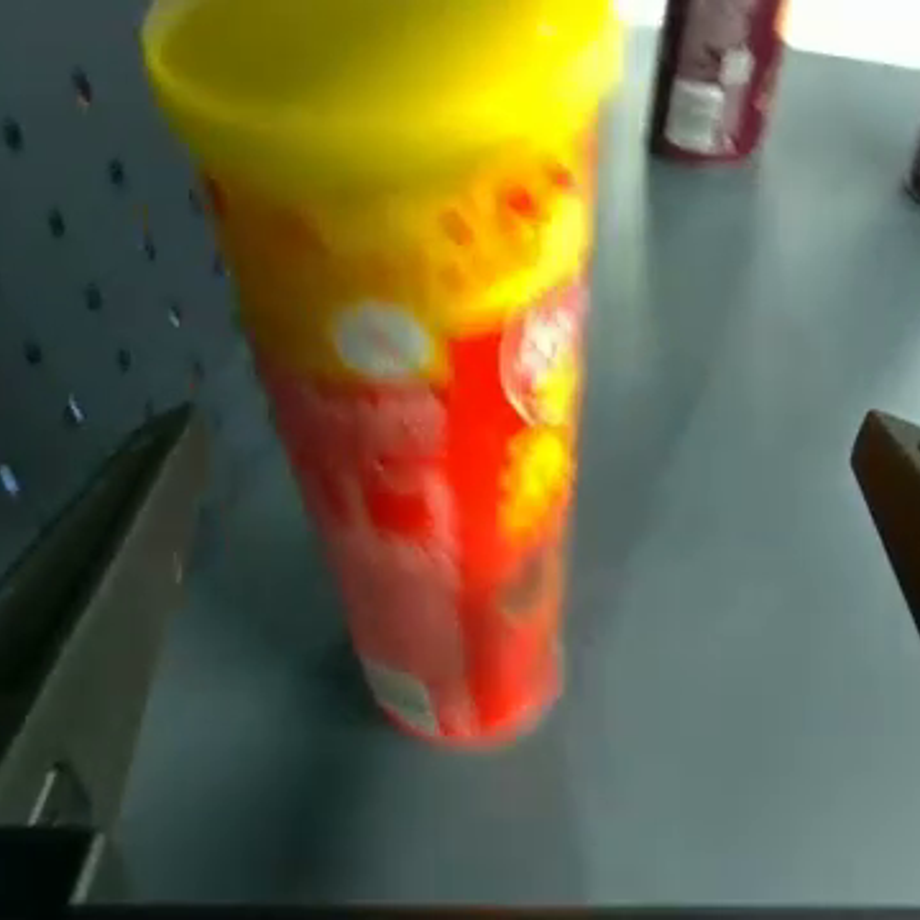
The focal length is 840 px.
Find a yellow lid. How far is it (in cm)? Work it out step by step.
Pixel: (318, 90)
Endpoints: (157, 93), (601, 93)
Span in pixels = 601 - 157 = 444 px
Physical span ≈ 6.2 cm
Distance = focal length × physical span / span in pixels = 840 × 6.2 / 444 = 11.7 cm
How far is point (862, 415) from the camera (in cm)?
34.5
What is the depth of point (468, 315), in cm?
13.4
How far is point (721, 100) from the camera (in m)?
0.427
